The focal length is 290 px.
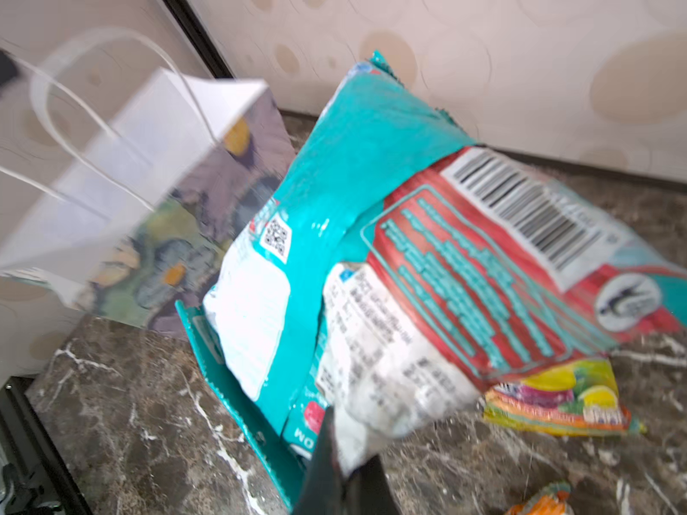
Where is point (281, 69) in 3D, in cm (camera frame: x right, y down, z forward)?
(-13.1, -36.9, 60.5)

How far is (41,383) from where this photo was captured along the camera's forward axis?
0.536 meters

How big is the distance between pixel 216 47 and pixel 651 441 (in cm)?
92.2

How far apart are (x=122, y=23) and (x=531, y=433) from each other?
2.849 ft

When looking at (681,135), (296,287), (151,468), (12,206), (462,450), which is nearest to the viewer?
(296,287)

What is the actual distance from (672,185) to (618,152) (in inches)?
2.85

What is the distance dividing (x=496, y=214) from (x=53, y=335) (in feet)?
2.769

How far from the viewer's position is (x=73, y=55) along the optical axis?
19.43 inches

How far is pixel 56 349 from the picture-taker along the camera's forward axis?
0.610 meters

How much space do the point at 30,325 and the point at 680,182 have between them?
109.6 cm

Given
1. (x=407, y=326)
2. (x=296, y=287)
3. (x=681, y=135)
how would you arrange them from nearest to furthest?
(x=407, y=326)
(x=296, y=287)
(x=681, y=135)

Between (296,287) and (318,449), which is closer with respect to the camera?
(318,449)

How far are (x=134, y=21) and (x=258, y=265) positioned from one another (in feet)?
2.313

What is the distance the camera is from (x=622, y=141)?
1.264 feet

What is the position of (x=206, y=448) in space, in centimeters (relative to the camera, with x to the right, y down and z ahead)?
(-18.7, 24.3, 39.7)

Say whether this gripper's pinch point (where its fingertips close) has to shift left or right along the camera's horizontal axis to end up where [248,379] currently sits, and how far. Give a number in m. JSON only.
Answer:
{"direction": "left", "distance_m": 0.041}

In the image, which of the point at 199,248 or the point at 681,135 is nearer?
the point at 199,248

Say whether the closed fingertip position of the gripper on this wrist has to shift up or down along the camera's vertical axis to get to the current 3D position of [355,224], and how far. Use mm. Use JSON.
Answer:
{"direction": "up", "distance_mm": 59}

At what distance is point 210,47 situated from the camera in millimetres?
643

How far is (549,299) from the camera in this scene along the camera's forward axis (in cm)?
6.0

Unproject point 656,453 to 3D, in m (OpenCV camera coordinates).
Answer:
(0.295, 0.172, 0.270)

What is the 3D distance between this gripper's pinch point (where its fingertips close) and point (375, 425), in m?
0.033

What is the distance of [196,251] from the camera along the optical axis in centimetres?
27.9

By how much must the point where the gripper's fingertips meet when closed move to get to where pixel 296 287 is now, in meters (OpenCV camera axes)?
(-0.017, -0.041, 0.002)

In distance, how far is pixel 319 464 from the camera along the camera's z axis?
0.069 m

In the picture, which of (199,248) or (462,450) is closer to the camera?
(199,248)

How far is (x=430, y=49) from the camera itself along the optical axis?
1.381 feet
